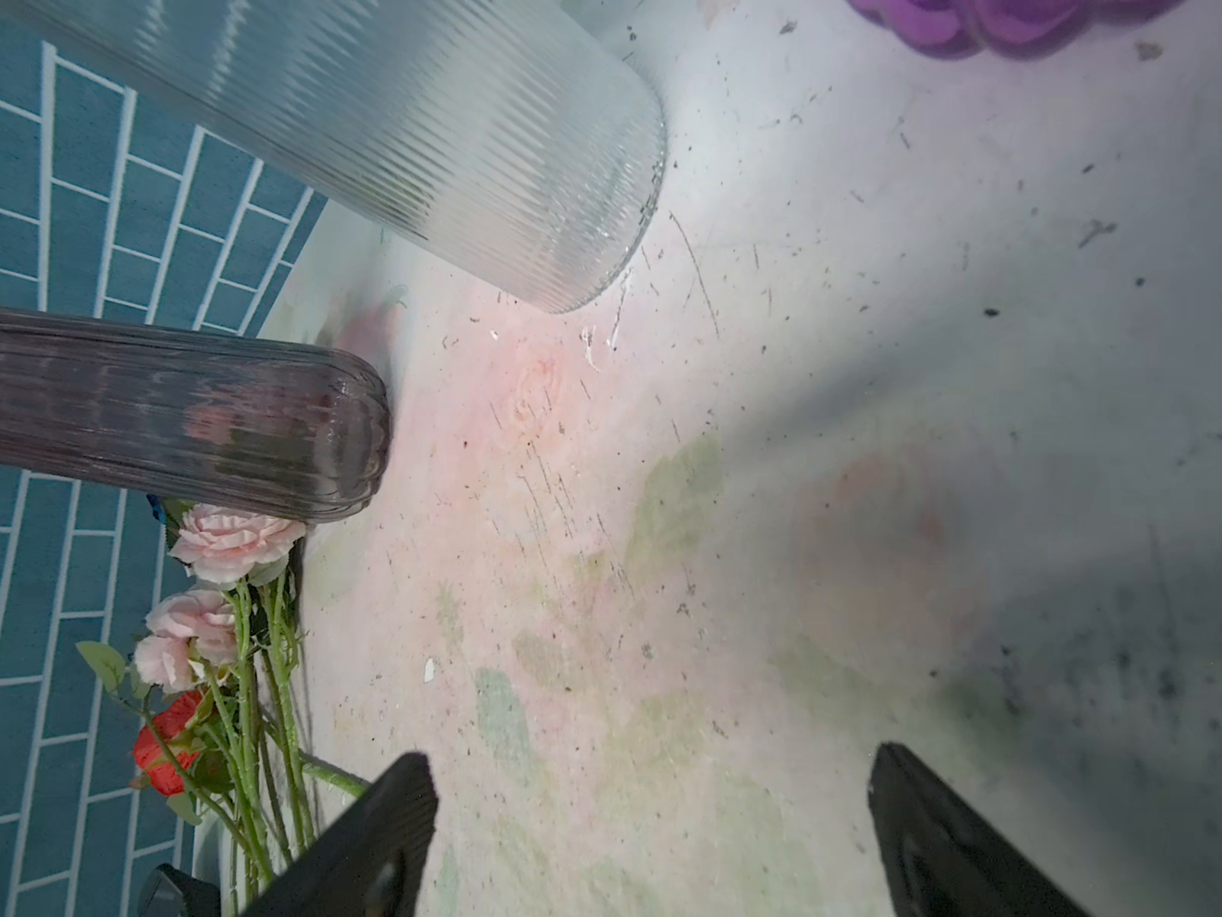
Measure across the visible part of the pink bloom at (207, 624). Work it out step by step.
Actual size ≈ 5.8 cm
Edges: (163, 601), (235, 638)
Apparent size = √((235 − 163)² + (638 − 601)²) = 81 px
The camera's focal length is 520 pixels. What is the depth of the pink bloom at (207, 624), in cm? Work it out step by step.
Depth = focal length × actual size / apparent size = 520 × 5.8 / 81 = 37.2 cm
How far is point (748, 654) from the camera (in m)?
0.14
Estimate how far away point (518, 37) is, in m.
0.15
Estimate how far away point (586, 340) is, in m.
0.20
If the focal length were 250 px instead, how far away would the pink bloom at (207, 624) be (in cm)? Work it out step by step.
Depth = focal length × actual size / apparent size = 250 × 5.8 / 81 = 17.9 cm
